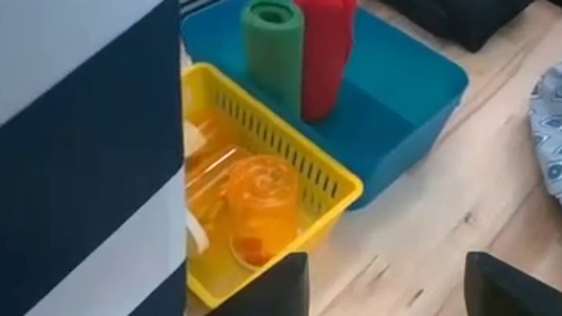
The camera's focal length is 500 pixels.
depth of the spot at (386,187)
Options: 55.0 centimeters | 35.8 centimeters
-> 35.8 centimeters
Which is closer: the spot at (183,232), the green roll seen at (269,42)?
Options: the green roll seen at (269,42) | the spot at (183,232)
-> the spot at (183,232)
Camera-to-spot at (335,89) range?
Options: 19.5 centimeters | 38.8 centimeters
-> 38.8 centimeters
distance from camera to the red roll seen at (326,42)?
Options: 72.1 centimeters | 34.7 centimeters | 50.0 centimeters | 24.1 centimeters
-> 34.7 centimeters
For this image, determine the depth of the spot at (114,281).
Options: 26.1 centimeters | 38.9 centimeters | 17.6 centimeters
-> 17.6 centimeters
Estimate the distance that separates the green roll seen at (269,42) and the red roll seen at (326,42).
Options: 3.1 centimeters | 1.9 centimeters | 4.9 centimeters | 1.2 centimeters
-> 4.9 centimeters
